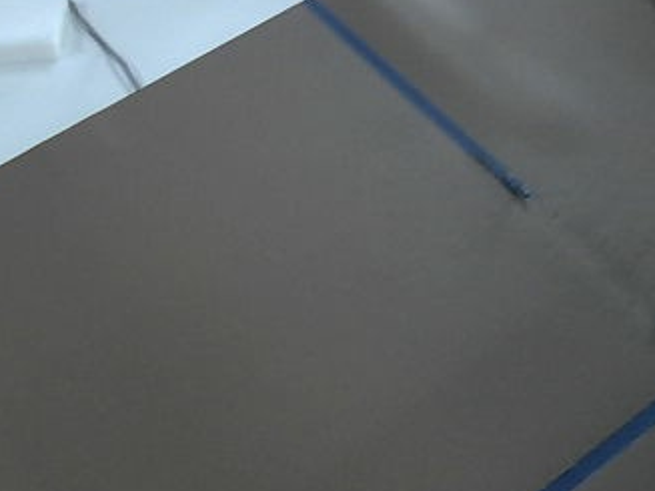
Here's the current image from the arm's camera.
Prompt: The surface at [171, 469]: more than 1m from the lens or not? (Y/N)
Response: N

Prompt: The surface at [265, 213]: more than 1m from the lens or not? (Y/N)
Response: N

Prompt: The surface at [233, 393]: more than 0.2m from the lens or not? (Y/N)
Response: Y

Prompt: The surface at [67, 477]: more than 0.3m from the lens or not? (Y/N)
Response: Y

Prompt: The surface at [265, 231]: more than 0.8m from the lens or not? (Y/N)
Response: N

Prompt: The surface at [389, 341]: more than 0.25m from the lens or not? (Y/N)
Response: Y

